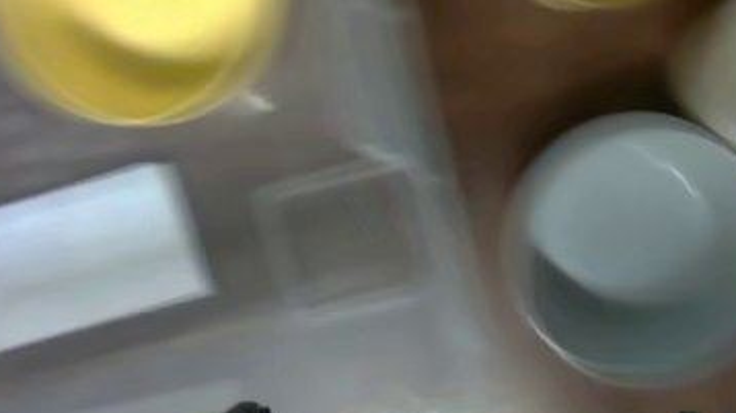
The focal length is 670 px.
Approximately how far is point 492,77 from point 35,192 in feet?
0.79

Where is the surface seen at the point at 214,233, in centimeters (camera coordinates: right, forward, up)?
(-7.7, 35.9, -1.4)

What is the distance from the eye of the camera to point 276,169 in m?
0.35

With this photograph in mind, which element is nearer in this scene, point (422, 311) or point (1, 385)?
point (422, 311)

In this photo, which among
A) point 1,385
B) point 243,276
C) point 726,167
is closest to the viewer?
point 726,167

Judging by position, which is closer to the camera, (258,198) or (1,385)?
(258,198)

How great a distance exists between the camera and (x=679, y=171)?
0.33 meters

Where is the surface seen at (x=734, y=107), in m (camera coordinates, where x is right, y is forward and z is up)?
(0.142, 0.241, 0.038)

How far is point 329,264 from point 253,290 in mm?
43

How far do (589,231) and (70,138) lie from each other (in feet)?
0.88

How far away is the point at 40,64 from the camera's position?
0.976ft

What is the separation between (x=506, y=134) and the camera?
13.13 inches

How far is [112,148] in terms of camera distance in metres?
0.36

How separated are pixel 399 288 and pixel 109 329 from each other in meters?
0.15

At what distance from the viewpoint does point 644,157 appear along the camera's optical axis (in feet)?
1.07

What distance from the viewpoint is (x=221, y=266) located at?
1.184 feet

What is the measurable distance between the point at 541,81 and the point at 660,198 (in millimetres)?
87

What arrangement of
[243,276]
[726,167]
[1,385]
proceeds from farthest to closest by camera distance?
[1,385], [243,276], [726,167]

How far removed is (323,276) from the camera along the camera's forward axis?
0.35m

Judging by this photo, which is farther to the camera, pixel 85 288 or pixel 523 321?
pixel 85 288

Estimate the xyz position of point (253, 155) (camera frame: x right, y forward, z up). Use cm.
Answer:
(-5.6, 35.0, 2.6)

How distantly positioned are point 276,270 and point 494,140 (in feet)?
0.43

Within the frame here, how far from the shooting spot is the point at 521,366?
350 millimetres
